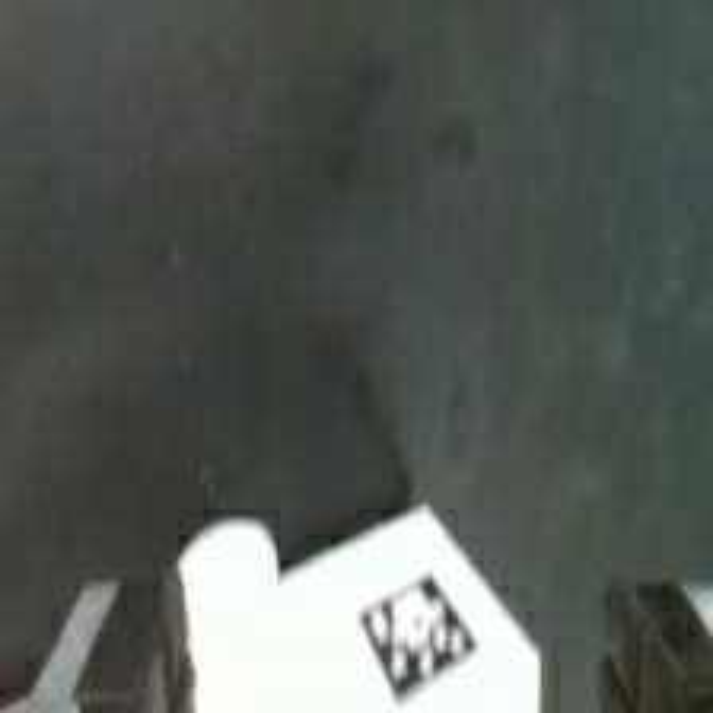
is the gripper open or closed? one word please open
what is distance of pixel (x=211, y=475) to the camera I'd say 0.119 metres.
Give me the depth of the spot at (x=389, y=625). Somewhere near 0.112 metres.
Which is nearest the camera out of pixel (x=568, y=450) and the dark bench at (x=319, y=256)? The dark bench at (x=319, y=256) sits closer.
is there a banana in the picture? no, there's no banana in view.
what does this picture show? a bright white object with a rounded bump and a black and white square marker sits between gripper fingers at the bottom, over a dark, blurry surface.
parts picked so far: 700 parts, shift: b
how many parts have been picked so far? 700 parts
